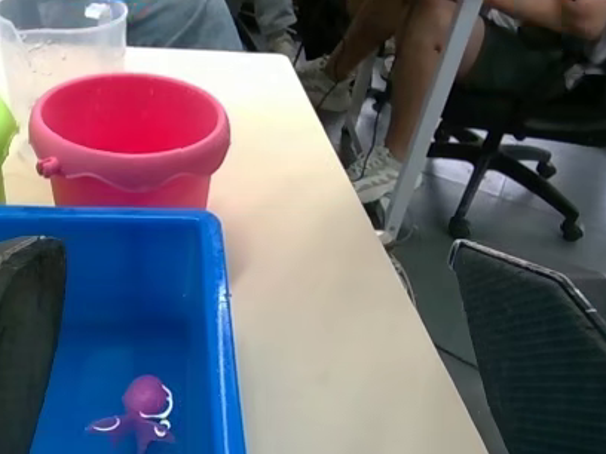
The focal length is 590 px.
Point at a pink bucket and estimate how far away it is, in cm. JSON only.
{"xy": [121, 138], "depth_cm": 37.4}
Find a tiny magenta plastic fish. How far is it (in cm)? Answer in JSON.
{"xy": [147, 399], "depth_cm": 24.9}
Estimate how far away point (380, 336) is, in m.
0.34
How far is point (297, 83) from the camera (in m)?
0.60
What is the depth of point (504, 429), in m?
0.09
